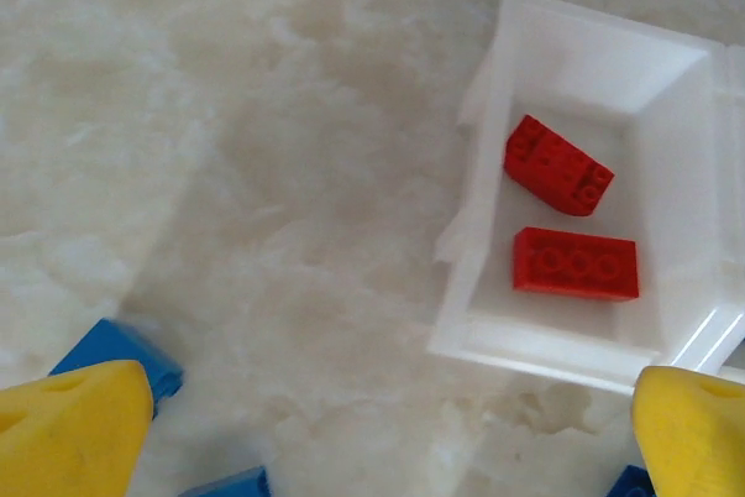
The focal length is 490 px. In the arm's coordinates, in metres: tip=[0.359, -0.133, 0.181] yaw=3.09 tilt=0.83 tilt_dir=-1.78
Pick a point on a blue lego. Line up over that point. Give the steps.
Blue lego: at (111, 340)
Spot straight below the gripper: (335, 391)
Error right in the picture ≈ -0.102 m
Error up in the picture ≈ 0.020 m
Picture right, in the arm's axes = (cos(yaw), sin(yaw)) = (cos(3.09), sin(3.09)) = (-0.999, 0.052)
Picture up, in the arm's axes = (-sin(yaw), cos(yaw)) = (-0.052, -0.999)
Move = error right × picture right + error up × picture up = -0.102 × (-0.999, 0.052) + 0.020 × (-0.052, -0.999) = (0.101, -0.025) m
Goal = tip + move = (0.359, -0.133) + (0.101, -0.025) = (0.460, -0.158) m
Distance to move = √(0.101² + (-0.025)²) = 0.104 m
Lined up before moving (within 0.02 m)? 0.104 ≥ 0.02, so no
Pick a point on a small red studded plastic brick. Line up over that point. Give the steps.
Small red studded plastic brick: at (556, 262)
Spot straight below the gripper: (335, 391)
Error right in the picture ≈ 0.114 m
Error up in the picture ≈ 0.066 m
Picture right, in the arm's axes = (cos(yaw), sin(yaw)) = (cos(3.09), sin(3.09)) = (-0.999, 0.052)
Picture up, in the arm's axes = (-sin(yaw), cos(yaw)) = (-0.052, -0.999)
Move = error right × picture right + error up × picture up = 0.114 × (-0.999, 0.052) + 0.066 × (-0.052, -0.999) = (-0.117, -0.060) m
Goal = tip + move = (0.359, -0.133) + (-0.117, -0.060) = (0.242, -0.193) m
Distance to move = √((-0.117)² + (-0.060)²) = 0.131 m
Lined up before moving (within 0.02 m)? 0.131 ≥ 0.02, so no
